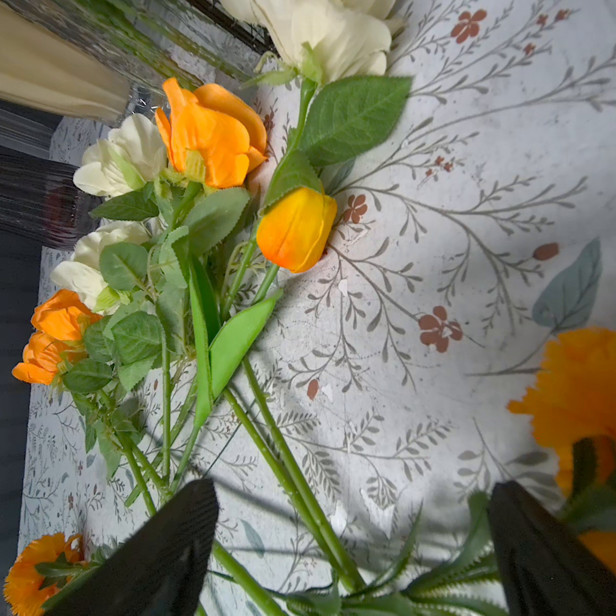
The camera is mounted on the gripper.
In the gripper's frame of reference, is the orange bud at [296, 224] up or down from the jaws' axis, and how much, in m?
It's 0.043m up in the gripper's frame.

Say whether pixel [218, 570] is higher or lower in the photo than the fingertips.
In the photo, pixel [218, 570] appears lower than the fingertips.

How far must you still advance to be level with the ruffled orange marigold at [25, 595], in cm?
Roughly 10.8cm.

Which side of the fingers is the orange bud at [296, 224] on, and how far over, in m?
That's 0.030m left.

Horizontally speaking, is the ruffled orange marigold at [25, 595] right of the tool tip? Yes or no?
No.

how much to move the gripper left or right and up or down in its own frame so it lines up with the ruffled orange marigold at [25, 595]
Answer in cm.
Go 30.7cm left and 28.4cm down.

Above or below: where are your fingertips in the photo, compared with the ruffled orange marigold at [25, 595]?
In the photo, the fingertips are above the ruffled orange marigold at [25, 595].

